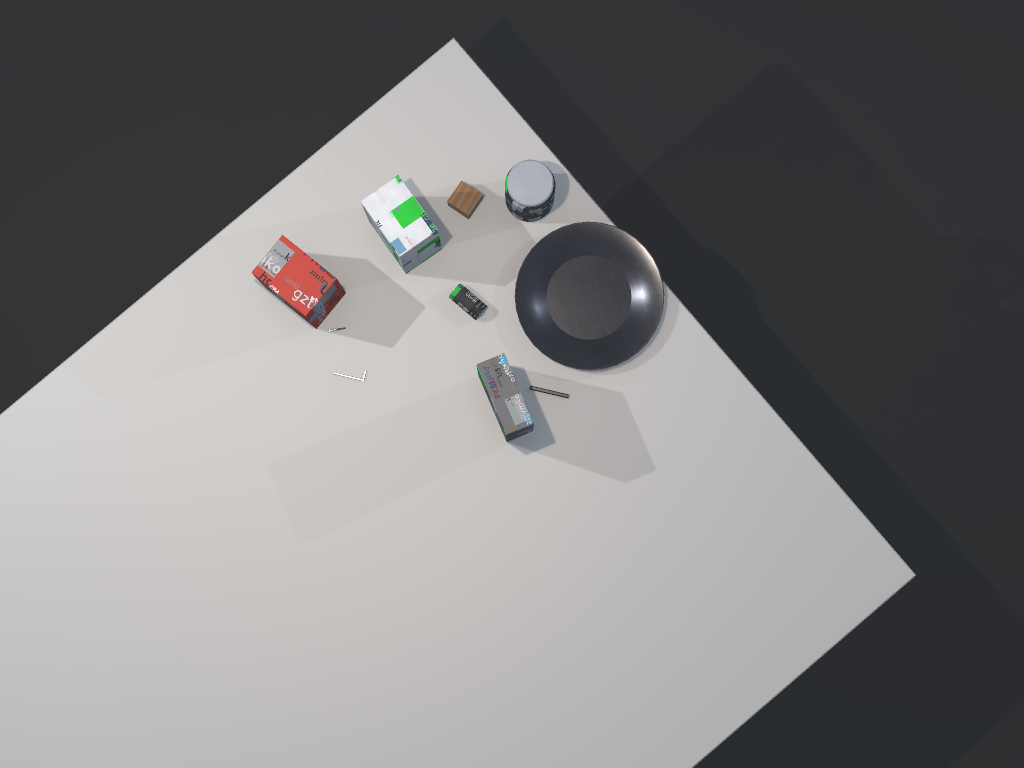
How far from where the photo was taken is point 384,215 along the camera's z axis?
2.819m

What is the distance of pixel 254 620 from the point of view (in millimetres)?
2946

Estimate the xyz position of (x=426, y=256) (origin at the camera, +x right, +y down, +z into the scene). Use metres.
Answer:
(-0.120, -0.178, 2.958)

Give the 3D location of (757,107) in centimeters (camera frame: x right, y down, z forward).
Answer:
(43.9, -49.4, 378.1)

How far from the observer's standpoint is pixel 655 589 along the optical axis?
2949mm

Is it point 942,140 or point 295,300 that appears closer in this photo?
point 295,300

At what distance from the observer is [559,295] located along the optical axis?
297.9 centimetres

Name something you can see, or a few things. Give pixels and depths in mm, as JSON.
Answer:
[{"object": "jar", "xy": [529, 190], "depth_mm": 2866}, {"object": "plate", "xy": [589, 295], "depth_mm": 2979}]

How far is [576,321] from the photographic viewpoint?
2976 mm

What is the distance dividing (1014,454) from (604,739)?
1160mm

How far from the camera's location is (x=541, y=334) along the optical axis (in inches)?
116.67

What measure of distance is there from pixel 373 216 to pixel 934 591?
1.412 m

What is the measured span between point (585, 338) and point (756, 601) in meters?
0.438

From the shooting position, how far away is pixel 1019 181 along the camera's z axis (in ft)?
12.366

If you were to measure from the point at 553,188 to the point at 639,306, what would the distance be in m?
0.219

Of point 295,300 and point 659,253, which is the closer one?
point 295,300

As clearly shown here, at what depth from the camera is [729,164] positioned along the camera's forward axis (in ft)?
12.376
